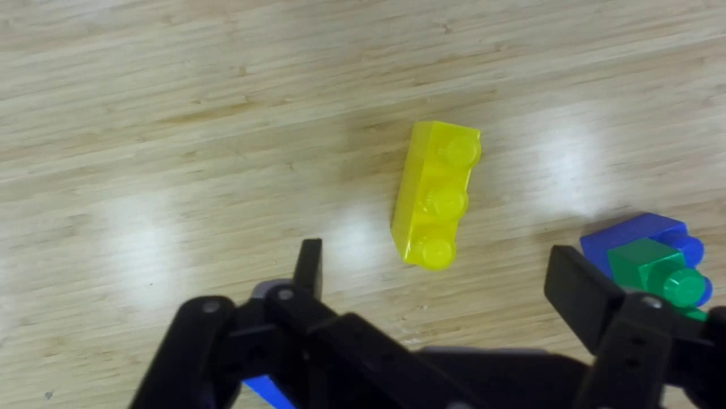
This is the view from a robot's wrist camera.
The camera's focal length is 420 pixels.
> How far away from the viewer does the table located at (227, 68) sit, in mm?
325 mm
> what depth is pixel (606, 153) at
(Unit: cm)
34.7 cm
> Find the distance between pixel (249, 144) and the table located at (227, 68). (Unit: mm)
60 mm
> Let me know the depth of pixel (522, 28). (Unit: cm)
32.3 cm
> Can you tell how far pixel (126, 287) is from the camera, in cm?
36.1 cm
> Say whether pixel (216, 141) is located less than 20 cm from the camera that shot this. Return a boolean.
false
